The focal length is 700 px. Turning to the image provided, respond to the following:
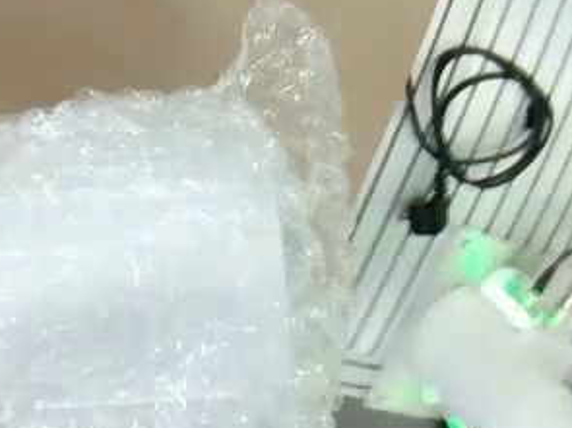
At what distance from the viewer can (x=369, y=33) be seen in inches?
19.43

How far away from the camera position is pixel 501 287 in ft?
2.46

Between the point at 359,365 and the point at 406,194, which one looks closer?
the point at 406,194

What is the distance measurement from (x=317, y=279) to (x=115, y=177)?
3.3 cm

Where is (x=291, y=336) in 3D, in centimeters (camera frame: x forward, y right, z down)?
(10.2, 0.1, 1.8)

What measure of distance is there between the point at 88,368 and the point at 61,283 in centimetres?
1.3

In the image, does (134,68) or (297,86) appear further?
(134,68)

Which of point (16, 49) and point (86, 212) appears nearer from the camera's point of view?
point (86, 212)

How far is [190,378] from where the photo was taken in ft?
0.32

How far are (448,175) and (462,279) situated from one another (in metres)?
0.13

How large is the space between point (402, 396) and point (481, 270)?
17.6cm

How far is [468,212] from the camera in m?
0.74

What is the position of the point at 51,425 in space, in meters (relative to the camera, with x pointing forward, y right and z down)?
(0.096, -0.034, 0.031)

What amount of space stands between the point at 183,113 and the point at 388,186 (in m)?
0.60

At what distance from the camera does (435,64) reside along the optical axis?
0.66 metres

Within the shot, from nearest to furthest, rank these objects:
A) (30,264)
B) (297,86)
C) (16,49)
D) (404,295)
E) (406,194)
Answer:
(30,264), (297,86), (16,49), (406,194), (404,295)

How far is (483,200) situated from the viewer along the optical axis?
0.74m

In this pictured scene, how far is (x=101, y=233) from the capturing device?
9.6cm

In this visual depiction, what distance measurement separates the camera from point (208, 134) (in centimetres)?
10.5

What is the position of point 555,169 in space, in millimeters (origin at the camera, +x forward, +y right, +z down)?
(750, 302, -52)

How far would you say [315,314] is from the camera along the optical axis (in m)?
0.10

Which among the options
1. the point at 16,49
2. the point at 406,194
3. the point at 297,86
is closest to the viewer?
the point at 297,86

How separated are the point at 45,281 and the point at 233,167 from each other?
3.1cm
